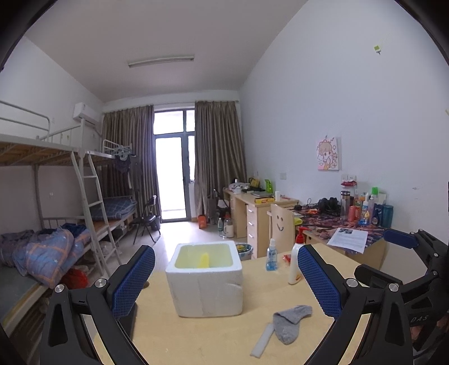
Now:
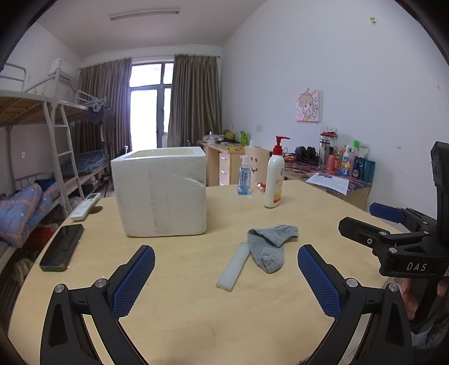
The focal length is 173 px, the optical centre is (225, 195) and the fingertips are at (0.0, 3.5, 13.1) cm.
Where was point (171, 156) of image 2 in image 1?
[216, 270]
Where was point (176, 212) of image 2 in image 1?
[219, 303]
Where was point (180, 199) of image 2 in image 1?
[221, 295]
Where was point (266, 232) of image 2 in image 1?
[287, 313]
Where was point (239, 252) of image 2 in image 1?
[266, 331]
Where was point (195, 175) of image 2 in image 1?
[234, 281]
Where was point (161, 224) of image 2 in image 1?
[207, 311]
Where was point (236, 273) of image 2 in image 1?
[263, 346]
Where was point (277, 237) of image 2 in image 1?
[295, 317]
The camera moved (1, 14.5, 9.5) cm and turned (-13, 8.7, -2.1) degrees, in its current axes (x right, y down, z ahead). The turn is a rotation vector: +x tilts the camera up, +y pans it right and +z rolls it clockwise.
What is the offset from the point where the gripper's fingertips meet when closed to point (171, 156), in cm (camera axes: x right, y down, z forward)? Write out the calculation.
Match in image 1: (216, 270)
Lens distortion: too large to triangulate
Estimated depth ≈ 27.7 cm
Right of the camera ≈ -9.1 cm
Down from the camera ≈ -6.5 cm
From the fingertips = (right, down, depth) − fingertips = (-9.1, -6.5, 27.7) − (0.0, 3.5, 13.1) = (-9.1, -10.0, 14.6) cm
Between the fingers? no
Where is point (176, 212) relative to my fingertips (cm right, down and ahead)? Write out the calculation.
Match in image 1: (219, 303)
Lens distortion: too large to triangulate
Estimated depth ≈ 31.5 cm
Right of the camera ≈ -9.2 cm
Down from the camera ≈ 3.2 cm
From the fingertips = (right, down, depth) − fingertips = (-9.2, 3.2, 31.5) − (0.0, 3.5, 13.1) = (-9.2, -0.3, 18.4) cm
Between the fingers? no
